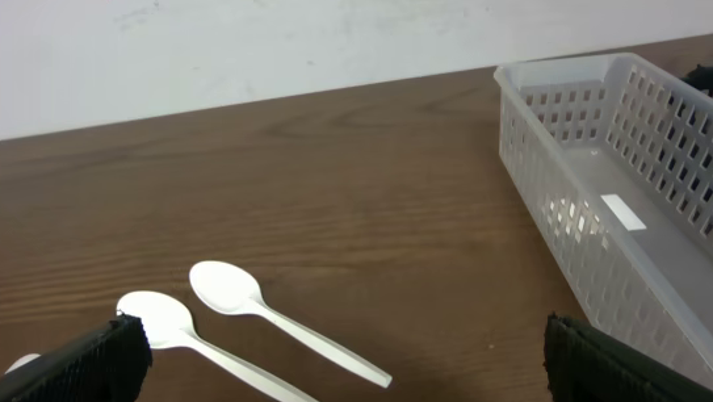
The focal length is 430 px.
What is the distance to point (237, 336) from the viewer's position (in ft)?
0.949

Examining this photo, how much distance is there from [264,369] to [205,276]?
0.093m

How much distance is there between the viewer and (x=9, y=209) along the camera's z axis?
1.426ft

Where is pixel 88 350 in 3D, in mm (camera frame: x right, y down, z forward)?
(-48, 27, 75)

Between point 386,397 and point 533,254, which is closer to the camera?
point 386,397

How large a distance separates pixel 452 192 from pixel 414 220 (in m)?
0.052

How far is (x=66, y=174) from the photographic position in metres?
0.482

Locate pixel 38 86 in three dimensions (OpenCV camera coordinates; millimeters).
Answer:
(-416, -150, 534)

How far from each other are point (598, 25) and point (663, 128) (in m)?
0.336

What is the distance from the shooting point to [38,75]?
526 mm

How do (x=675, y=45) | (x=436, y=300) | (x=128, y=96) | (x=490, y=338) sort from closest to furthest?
1. (x=490, y=338)
2. (x=436, y=300)
3. (x=128, y=96)
4. (x=675, y=45)

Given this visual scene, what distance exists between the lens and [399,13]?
54.4 centimetres

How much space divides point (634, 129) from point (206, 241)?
389mm

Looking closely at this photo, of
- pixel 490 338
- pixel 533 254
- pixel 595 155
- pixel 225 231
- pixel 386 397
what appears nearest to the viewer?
pixel 386 397

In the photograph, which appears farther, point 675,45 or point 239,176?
point 675,45

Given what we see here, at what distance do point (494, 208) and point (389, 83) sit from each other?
0.295 m

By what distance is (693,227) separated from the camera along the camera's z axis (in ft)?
1.045

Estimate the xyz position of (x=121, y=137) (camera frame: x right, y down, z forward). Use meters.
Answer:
(-0.309, -0.084, 0.544)

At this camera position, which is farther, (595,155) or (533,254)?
(595,155)

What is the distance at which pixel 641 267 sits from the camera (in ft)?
0.663

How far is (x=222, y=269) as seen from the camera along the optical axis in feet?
1.068

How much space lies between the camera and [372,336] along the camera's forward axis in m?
0.282

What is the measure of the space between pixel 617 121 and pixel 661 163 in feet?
0.226
